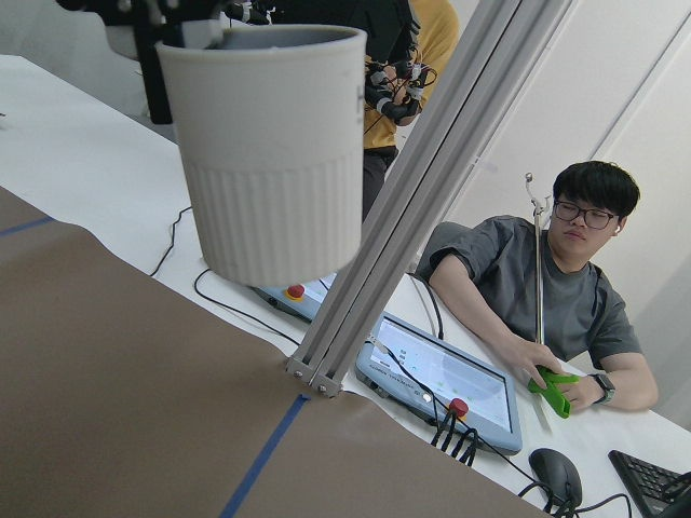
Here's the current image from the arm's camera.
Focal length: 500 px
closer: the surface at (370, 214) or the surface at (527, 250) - the surface at (370, 214)
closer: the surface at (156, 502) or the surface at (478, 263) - the surface at (156, 502)
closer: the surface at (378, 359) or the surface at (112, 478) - the surface at (112, 478)
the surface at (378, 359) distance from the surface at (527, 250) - 66.2 centimetres
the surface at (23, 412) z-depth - 40.6 centimetres
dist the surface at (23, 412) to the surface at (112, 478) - 9.4 centimetres
